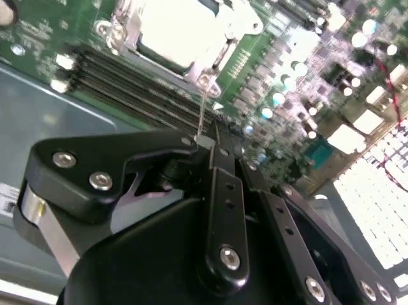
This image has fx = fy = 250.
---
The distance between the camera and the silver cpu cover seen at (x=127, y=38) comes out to 18 centimetres.
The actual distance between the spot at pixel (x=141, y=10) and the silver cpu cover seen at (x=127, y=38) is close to 2 centimetres.
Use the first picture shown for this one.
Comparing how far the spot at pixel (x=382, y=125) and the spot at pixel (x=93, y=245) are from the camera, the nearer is the spot at pixel (x=93, y=245).
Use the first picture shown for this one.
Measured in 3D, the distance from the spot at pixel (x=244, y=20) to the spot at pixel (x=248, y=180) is 12 centimetres.
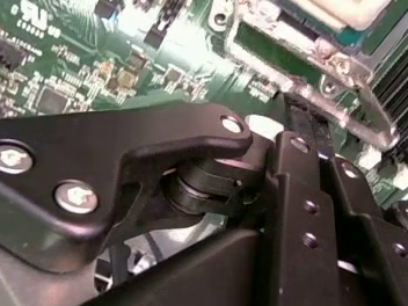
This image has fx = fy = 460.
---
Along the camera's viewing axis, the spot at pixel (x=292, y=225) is 8 centimetres out.
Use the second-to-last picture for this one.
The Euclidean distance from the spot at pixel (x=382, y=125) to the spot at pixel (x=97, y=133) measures 22 centimetres.
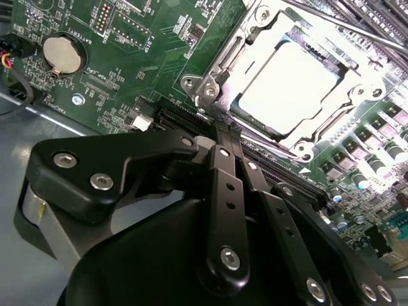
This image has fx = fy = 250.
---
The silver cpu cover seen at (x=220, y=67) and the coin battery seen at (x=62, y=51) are 8 centimetres apart.
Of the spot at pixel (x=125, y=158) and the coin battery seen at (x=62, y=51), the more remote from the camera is the coin battery seen at (x=62, y=51).
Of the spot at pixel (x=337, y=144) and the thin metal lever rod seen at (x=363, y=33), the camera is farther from the spot at pixel (x=337, y=144).
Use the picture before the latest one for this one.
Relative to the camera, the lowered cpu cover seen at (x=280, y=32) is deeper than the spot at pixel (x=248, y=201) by 6 centimetres.
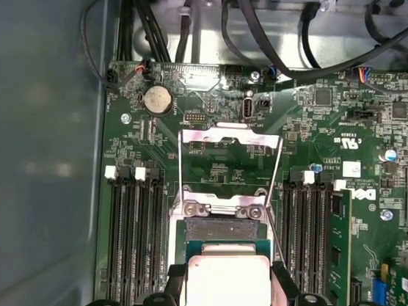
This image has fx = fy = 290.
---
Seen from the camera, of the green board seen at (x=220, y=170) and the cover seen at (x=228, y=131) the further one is the green board.
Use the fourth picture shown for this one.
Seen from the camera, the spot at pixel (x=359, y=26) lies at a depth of 23 centimetres.
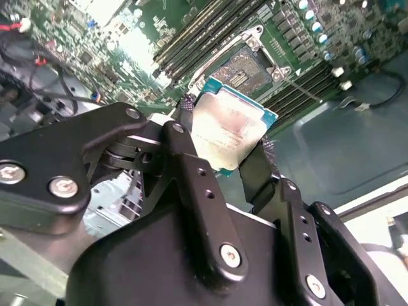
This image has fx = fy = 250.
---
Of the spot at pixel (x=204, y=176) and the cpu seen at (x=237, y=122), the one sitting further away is the cpu seen at (x=237, y=122).
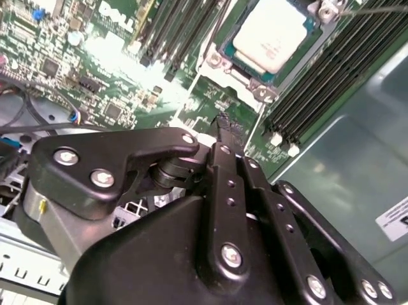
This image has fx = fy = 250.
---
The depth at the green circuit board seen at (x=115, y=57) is 20 centimetres.
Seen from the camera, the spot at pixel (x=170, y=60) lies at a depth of 19 centimetres.
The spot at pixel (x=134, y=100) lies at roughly 22 centimetres from the camera.
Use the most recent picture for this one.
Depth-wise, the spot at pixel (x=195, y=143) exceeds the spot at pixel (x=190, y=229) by 4 centimetres.
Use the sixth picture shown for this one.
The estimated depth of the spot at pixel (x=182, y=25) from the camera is 18 centimetres.
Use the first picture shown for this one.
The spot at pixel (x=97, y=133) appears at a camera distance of 20 centimetres.
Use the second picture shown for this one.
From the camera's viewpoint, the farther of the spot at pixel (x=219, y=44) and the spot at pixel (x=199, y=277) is the spot at pixel (x=219, y=44).
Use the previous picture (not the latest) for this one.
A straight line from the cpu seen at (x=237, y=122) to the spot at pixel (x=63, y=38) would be 24 centimetres long.
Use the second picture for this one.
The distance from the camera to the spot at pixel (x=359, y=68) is 19 centimetres.
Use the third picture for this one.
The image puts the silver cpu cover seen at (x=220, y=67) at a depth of 13 centimetres.
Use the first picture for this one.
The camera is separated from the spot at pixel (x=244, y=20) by 17 centimetres.
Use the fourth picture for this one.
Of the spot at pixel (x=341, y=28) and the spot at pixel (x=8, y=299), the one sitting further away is the spot at pixel (x=341, y=28).
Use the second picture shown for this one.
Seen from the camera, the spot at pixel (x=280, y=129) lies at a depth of 14 centimetres.
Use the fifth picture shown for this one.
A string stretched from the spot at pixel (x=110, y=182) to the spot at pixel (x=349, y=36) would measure 30 centimetres.
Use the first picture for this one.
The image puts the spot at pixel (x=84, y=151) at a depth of 8 centimetres.
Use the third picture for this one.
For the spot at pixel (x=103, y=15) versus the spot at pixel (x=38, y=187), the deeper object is the spot at pixel (x=103, y=15).
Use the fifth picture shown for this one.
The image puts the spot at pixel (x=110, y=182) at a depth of 28 centimetres.
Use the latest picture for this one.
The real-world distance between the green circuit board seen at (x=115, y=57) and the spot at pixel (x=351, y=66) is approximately 19 centimetres.
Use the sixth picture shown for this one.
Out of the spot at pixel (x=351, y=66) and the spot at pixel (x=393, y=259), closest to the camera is the spot at pixel (x=393, y=259).
